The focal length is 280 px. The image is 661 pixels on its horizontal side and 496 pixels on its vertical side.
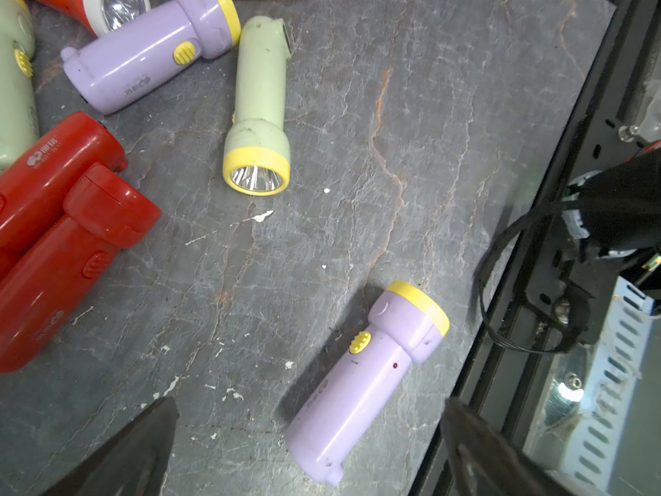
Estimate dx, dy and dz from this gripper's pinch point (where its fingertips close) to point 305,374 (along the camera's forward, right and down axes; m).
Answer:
(0.100, -0.011, 0.032)

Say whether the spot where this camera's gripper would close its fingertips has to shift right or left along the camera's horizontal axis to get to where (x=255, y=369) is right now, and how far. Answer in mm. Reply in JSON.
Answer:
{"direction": "left", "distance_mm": 45}

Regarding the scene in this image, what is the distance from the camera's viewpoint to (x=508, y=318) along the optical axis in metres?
0.234

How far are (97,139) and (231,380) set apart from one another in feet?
0.553

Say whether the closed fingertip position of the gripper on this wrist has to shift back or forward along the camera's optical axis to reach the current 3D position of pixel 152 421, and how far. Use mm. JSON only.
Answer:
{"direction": "back", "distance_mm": 18}

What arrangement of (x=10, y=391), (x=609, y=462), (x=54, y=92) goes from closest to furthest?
1. (x=10, y=391)
2. (x=54, y=92)
3. (x=609, y=462)

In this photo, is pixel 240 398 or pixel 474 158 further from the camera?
pixel 474 158

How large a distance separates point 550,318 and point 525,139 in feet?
0.502

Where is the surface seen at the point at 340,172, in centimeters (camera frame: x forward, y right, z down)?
(23.0, 0.7, -5.7)

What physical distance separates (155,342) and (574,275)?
315 mm

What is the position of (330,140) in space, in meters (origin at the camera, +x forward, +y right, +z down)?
(0.234, -0.001, -0.084)

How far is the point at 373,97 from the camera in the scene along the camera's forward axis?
250 millimetres

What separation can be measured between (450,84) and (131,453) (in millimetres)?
323

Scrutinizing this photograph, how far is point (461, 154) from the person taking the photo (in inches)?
10.12

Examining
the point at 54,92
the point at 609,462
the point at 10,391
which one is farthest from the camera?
the point at 609,462

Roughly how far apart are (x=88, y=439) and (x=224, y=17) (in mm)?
280

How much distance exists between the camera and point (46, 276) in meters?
0.142

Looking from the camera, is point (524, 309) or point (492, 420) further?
point (524, 309)

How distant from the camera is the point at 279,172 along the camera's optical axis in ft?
0.593

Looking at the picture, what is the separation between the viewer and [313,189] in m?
0.222

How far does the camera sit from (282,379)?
191 mm

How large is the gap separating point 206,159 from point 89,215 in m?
0.087

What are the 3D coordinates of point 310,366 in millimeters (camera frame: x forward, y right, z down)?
(196, -15, 79)

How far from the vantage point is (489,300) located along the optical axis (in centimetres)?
23.5

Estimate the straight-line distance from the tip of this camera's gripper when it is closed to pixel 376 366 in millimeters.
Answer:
84

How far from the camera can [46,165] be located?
0.150m

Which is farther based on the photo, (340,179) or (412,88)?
(412,88)
